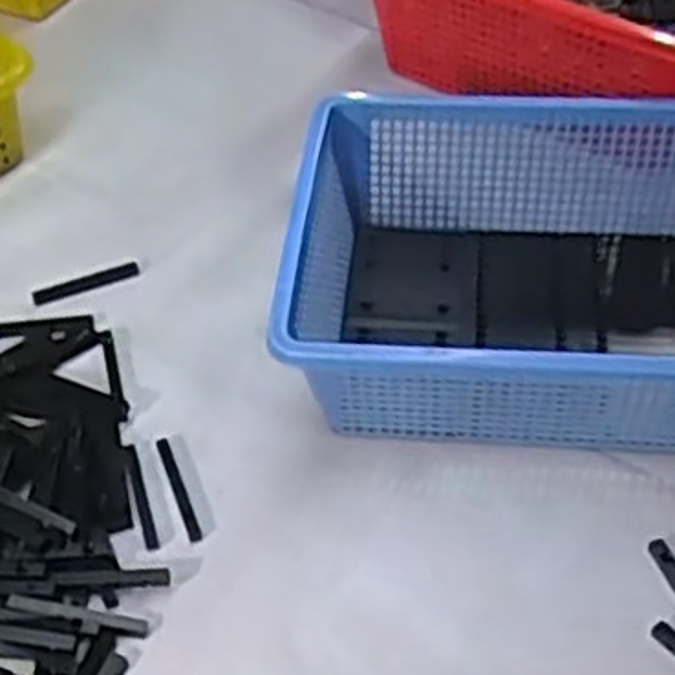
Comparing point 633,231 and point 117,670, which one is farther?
point 633,231

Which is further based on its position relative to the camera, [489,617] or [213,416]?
[213,416]

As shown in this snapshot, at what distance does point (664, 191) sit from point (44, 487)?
46.4 centimetres

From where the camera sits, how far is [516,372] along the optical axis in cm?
61.3

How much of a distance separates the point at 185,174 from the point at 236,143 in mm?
68

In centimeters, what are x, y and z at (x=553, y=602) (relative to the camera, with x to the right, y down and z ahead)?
(11.8, 14.5, 61.1)

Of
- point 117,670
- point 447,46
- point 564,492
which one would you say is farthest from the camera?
point 447,46

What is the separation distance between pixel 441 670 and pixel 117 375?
0.961 feet

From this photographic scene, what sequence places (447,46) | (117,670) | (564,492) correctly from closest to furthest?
(117,670), (564,492), (447,46)

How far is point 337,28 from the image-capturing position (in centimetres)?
105.6

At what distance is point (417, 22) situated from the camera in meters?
0.932

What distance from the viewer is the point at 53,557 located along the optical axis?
0.621 m

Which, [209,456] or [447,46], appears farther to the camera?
[447,46]

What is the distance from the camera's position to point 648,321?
75.7 cm

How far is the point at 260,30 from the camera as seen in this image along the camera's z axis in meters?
1.073

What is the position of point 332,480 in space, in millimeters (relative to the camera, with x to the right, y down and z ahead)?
(-3, 85, 671)

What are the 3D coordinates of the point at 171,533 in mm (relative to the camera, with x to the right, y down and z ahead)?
(-98, 115, 654)

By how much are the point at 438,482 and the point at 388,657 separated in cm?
11.9

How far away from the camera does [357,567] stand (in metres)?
0.625

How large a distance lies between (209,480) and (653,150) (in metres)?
0.375

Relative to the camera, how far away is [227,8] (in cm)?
108.4

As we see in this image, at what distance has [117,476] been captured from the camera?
68.0 centimetres

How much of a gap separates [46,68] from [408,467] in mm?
551
